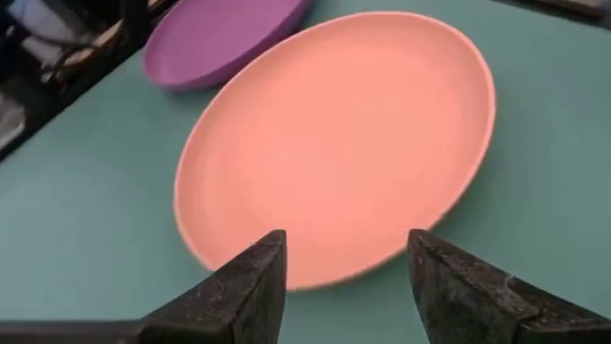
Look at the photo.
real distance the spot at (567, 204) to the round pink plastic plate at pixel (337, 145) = 12.8cm.
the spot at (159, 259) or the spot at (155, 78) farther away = The spot at (155, 78).
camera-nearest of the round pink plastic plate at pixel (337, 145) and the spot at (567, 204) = The spot at (567, 204).
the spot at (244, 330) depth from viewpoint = 6.5cm.
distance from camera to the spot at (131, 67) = 46.9cm.
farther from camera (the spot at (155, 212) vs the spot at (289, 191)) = The spot at (155, 212).
